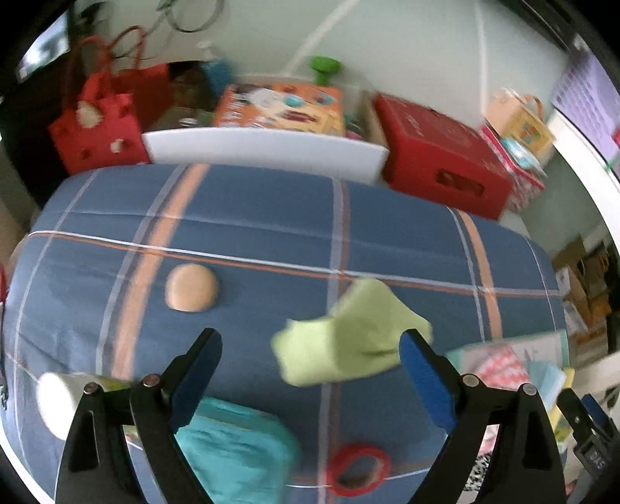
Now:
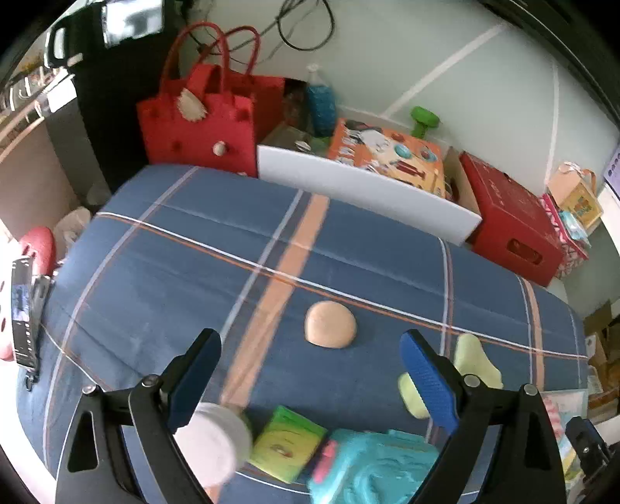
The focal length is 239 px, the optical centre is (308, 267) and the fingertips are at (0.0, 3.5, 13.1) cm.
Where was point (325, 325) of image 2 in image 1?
[184, 289]
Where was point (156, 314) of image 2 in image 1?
[65, 308]
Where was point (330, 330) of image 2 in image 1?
[189, 294]
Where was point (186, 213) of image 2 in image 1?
[86, 213]
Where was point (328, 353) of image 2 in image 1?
[191, 318]
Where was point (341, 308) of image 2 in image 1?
[202, 269]
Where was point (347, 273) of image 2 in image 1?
[218, 234]
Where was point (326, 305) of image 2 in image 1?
[187, 268]
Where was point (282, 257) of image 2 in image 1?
[155, 231]
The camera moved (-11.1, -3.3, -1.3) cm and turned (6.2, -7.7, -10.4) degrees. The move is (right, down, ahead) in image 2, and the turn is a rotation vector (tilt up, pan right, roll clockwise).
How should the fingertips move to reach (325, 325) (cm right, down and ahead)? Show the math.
Same point in image 1: (184, 289)
Lens distortion: too large to triangulate
Depth ≈ 22.6 cm
Right of the camera = (x - centre x) · depth / focal length = (325 - 308) · 22.6 / 239 = 1.6 cm
Down from the camera = (y - centre y) · depth / focal length = (325 - 267) · 22.6 / 239 = 5.5 cm
From the fingertips = (right, down, depth) - fingertips = (1.6, 5.5, 22.6) - (0.0, 3.5, 13.1) = (1.6, 2.0, 9.5) cm
If I closed now, would that point be between the fingertips? no
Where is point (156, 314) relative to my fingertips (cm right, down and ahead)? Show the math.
Same point in image 1: (65, 308)
Lens distortion: too large to triangulate
Depth ≈ 21.9 cm
Right of the camera ≈ -16.6 cm
Down from the camera ≈ 5.1 cm
From the fingertips = (right, down, depth) - fingertips = (-16.6, 5.1, 21.9) - (0.0, 3.5, 13.1) = (-16.6, 1.6, 8.8) cm
If I closed now, would that point be between the fingertips? no
